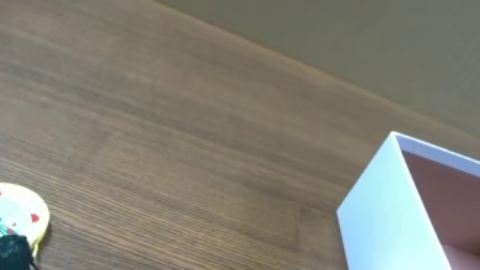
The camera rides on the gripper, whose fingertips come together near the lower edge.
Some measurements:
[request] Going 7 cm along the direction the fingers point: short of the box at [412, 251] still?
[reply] yes
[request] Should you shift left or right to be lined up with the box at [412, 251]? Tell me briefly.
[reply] Going by the photo, right.
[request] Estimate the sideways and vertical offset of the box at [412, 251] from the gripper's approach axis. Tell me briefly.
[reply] Shift 8.9 cm to the right and 13.9 cm down.
